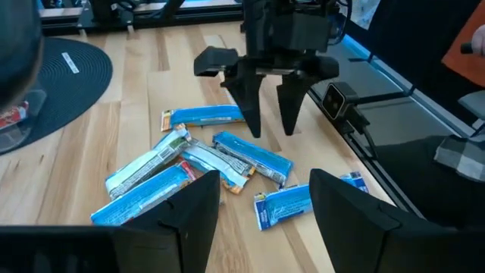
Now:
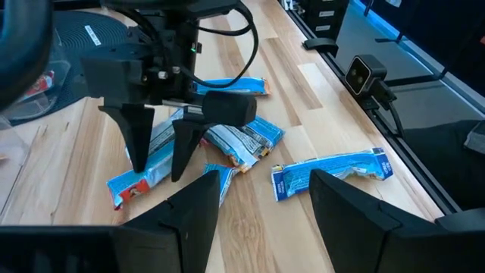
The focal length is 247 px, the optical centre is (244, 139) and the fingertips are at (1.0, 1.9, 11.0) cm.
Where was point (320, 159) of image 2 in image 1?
[301, 186]
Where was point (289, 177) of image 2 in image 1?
[271, 205]
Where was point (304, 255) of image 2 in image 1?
out of view
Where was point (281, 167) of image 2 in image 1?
[263, 195]
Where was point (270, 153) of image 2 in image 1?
[255, 177]
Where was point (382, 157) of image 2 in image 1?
[359, 181]
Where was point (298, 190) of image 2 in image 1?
[282, 218]
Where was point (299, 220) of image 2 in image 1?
[283, 249]
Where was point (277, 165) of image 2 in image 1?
[260, 194]
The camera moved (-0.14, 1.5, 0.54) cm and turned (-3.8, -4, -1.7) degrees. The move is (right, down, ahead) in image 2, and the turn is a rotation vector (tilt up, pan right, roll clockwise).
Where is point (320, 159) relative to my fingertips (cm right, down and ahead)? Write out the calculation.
Match in image 1: (301, 186)
Lens distortion: small
Without the rotation = (301, 186) rotated by (3.8, 4, 1.7) degrees = (318, 172)
Parallax in y = 172 - 159 = 13 px
Pixels from centre = 172 - 139 = 33 px
Depth = (focal length · move down - pixels from centre · move ahead) / parallax = (247 · 1.5 - 33 · 0.54) / 13 = (370.5 - 17.82) / 13 = 352.68 / 13 = 27.1 cm
Right of the camera ≈ 8.5 cm
Down from the camera ≈ 2.3 cm
From the fingertips = (right, down, depth) - fingertips = (8.5, 2.3, 27.1) - (1.0, 1.9, 11.0) = (7.5, 0.4, 16.1) cm
Between the fingers? no
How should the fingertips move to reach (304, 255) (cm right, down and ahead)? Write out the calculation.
Match in image 1: out of view, so can't triangulate
Estimated depth ≈ 22.8 cm
Right of the camera = (x - centre x) · depth / focal length = (304 - 244) · 22.8 / 247 = 5.5 cm
Down from the camera = (y - centre y) · depth / focal length = (255 - 139) · 22.8 / 247 = 10.7 cm
From the fingertips = (right, down, depth) - fingertips = (5.5, 10.7, 22.8) - (1.0, 1.9, 11.0) = (4.5, 8.8, 11.8) cm
Between the fingers? no
